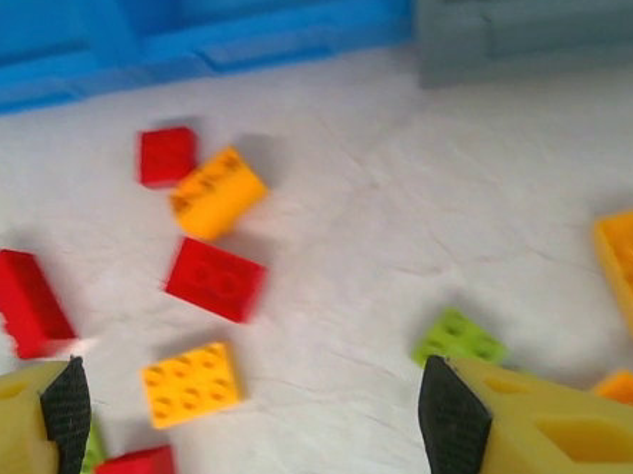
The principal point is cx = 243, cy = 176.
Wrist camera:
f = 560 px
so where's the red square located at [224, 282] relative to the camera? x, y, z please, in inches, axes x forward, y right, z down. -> (11.5, -0.4, 2.2)
